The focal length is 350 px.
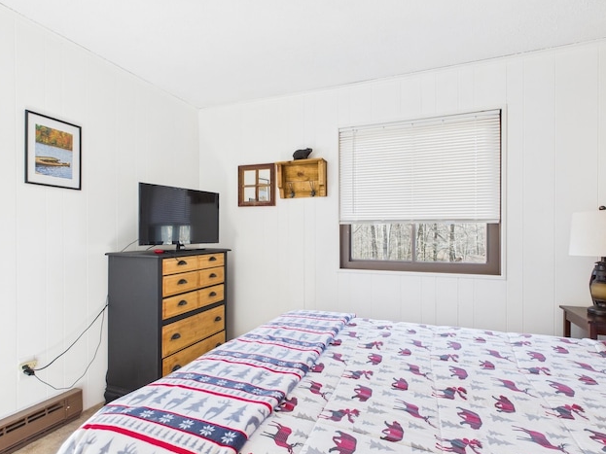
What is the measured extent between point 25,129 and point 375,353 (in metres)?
2.35

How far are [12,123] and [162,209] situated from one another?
100 centimetres

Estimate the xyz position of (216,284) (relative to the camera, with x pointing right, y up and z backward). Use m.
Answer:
(-0.73, -0.48, -2.92)

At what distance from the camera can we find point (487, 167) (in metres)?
2.64

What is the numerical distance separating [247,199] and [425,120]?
1.74 metres

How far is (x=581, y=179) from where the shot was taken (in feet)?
7.87

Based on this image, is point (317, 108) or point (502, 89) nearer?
point (502, 89)

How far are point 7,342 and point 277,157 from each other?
7.70 feet

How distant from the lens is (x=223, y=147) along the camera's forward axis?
348cm

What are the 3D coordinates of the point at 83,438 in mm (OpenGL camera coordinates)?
(-623, -601, -972)

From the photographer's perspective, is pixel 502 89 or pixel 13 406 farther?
pixel 502 89

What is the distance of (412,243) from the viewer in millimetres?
2933

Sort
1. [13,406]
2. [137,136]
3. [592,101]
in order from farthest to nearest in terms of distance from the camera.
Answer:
[137,136]
[592,101]
[13,406]

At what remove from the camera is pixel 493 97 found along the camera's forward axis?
2.61 m

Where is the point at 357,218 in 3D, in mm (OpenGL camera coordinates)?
(472, 76, -3006)

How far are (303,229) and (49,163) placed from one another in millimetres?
1929

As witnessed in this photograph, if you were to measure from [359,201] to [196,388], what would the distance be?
215 cm

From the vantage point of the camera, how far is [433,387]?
1269 mm

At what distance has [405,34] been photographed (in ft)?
7.42

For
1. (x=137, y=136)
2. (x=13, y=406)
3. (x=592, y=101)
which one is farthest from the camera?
(x=137, y=136)

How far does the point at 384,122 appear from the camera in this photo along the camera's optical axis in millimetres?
2902

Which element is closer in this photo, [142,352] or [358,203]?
[142,352]

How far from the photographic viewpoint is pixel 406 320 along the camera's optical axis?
281 centimetres
